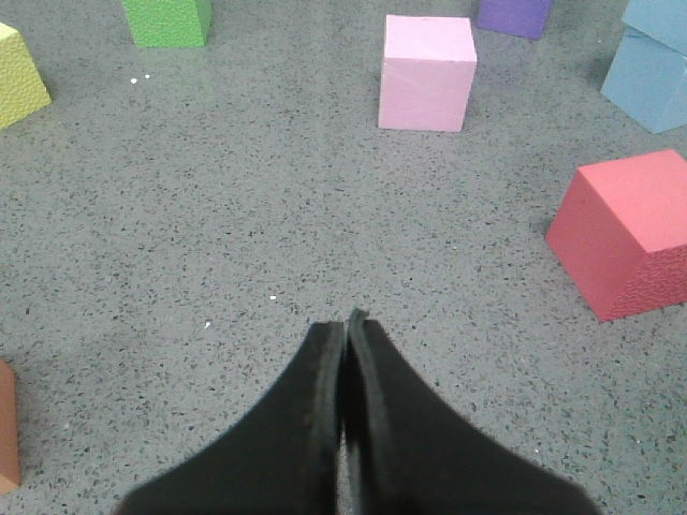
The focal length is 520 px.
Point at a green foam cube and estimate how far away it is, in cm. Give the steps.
Position in the image: (175, 24)
Opposite edges: (129, 23), (209, 23)
Apparent size = 209 - 129 = 80 px
Actual size: about 6.8 cm
Depth = focal length * actual size / apparent size = 520 * 6.8 / 80 = 44.2 cm
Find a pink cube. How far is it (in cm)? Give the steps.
Position in the image: (430, 58)
Opposite edges: (382, 70), (473, 75)
Apparent size = sqrt((473 - 382)^2 + (75 - 70)^2) = 91 px
Actual size: about 6.2 cm
Depth = focal length * actual size / apparent size = 520 * 6.2 / 91 = 35.4 cm
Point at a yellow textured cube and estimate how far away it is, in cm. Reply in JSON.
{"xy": [25, 96], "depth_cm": 39.5}
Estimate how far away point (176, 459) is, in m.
0.238
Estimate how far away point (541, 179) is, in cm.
36.4
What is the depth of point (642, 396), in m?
0.260
